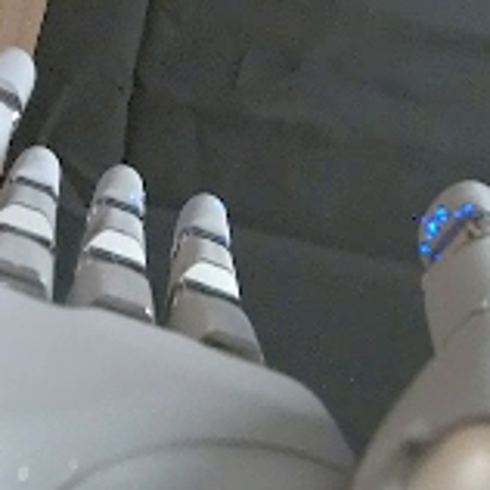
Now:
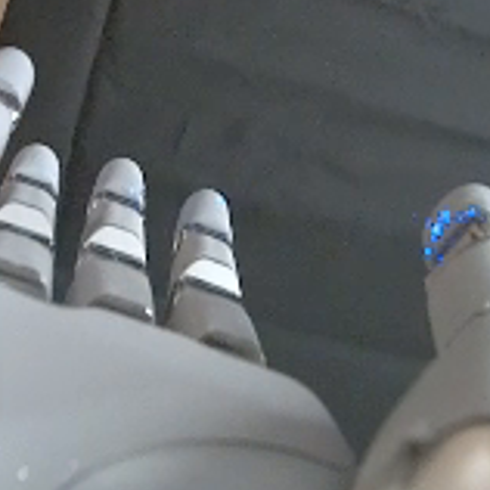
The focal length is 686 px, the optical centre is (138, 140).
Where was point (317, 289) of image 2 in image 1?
[380, 213]
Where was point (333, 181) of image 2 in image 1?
[394, 104]
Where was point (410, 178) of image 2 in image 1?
[473, 98]
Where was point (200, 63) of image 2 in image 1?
out of view
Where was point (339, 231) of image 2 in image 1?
[401, 153]
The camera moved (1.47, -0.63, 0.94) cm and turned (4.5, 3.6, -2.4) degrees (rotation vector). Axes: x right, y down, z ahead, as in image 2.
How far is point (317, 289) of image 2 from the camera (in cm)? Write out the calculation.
Match in image 1: (380, 213)
Lens distortion: small, but non-square pixels can throw off triangulation
Depth by eye ≈ 60.3 cm
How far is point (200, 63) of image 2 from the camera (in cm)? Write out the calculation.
Match in image 1: out of view, so can't triangulate
Depth by eye ≈ 58.5 cm
